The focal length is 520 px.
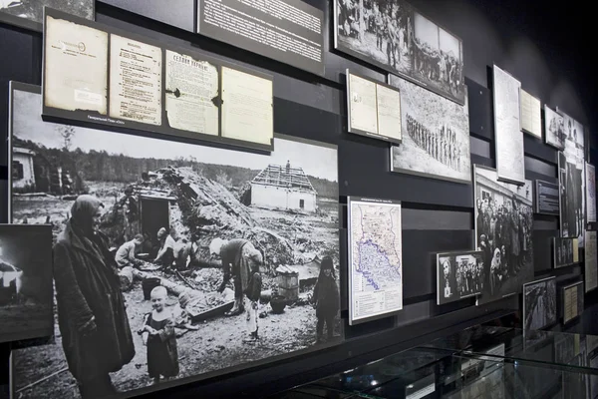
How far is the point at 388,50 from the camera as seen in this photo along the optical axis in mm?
2680

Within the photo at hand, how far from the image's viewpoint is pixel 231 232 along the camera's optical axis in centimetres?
177

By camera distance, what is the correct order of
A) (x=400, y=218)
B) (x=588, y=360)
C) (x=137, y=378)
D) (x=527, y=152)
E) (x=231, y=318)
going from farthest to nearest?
(x=527, y=152), (x=400, y=218), (x=588, y=360), (x=231, y=318), (x=137, y=378)

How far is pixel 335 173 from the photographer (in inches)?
87.0

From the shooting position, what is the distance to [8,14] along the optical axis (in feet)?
4.17

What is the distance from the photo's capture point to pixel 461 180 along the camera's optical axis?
3.29 m

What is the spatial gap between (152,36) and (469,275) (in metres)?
2.48

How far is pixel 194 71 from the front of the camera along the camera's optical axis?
167cm

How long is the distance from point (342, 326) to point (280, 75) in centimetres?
110

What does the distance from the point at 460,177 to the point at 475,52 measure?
102cm

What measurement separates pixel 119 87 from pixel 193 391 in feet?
3.15

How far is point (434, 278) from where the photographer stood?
9.61 feet

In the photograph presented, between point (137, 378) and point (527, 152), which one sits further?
point (527, 152)

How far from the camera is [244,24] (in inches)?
74.0

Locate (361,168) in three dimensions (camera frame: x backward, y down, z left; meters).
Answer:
(-2.42, -0.15, -0.29)

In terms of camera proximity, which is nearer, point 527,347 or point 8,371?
point 8,371

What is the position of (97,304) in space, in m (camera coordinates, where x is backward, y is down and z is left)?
(-1.39, 0.28, 0.54)

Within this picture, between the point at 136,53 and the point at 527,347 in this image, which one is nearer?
the point at 136,53

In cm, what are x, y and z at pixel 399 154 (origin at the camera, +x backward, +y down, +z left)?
(-268, -24, -52)

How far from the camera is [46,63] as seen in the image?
132cm

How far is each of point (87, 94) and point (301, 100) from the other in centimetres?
95

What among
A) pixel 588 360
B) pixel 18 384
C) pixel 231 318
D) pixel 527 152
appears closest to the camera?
pixel 18 384

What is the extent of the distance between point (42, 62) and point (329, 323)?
55.8 inches
